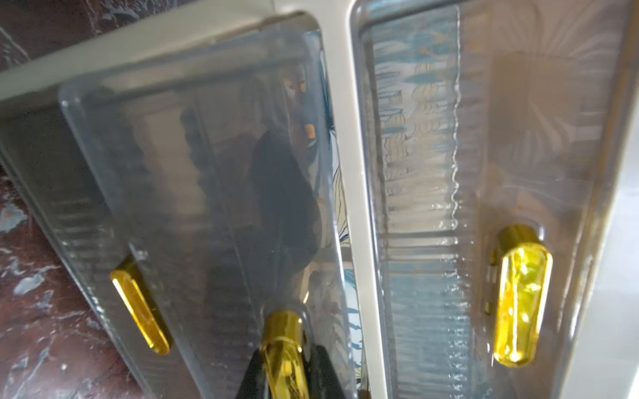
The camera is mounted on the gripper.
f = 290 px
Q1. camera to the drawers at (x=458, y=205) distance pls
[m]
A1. 0.108 m.

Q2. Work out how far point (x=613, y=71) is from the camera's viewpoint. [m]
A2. 0.081 m.

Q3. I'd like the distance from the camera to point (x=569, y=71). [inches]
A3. 3.3 in.

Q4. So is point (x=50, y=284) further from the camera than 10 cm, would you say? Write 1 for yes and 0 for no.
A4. 1

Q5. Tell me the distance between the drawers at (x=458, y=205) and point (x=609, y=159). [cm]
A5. 3.9 cm.

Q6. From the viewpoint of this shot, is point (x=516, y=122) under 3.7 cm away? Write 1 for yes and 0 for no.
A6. 0

